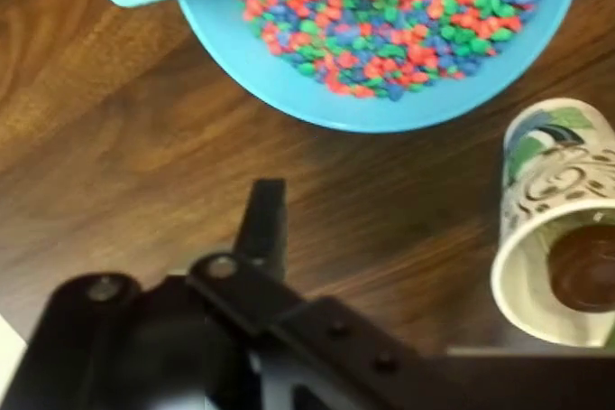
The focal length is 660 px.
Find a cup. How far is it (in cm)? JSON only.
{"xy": [573, 189], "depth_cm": 29.0}
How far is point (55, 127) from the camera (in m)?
0.432
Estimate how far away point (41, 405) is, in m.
0.084
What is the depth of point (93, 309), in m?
0.102
